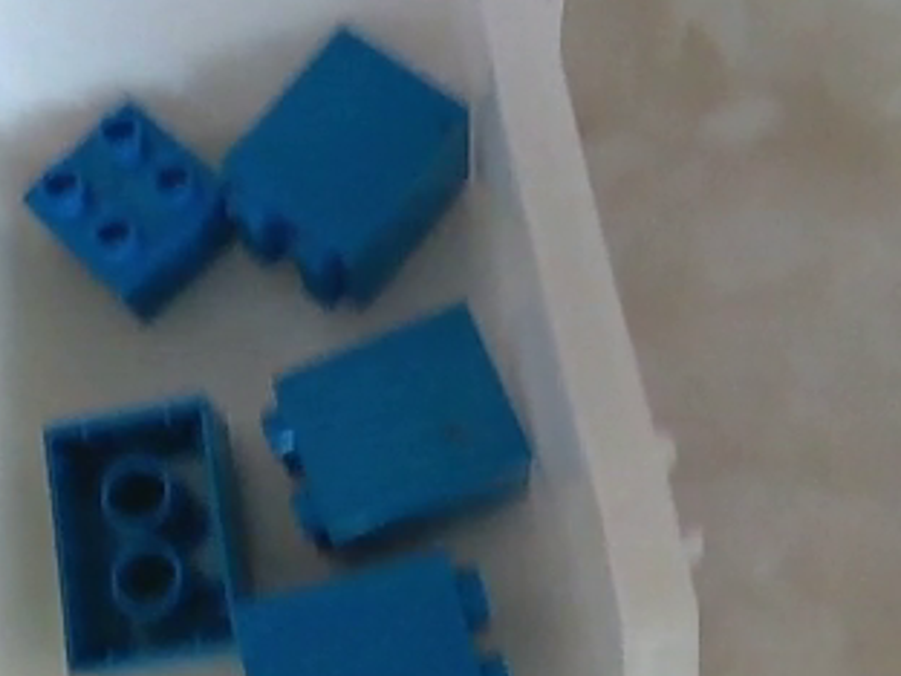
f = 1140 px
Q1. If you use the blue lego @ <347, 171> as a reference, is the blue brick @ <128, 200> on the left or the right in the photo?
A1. left

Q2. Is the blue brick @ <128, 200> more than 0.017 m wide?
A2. yes

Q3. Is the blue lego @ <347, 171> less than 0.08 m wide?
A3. yes

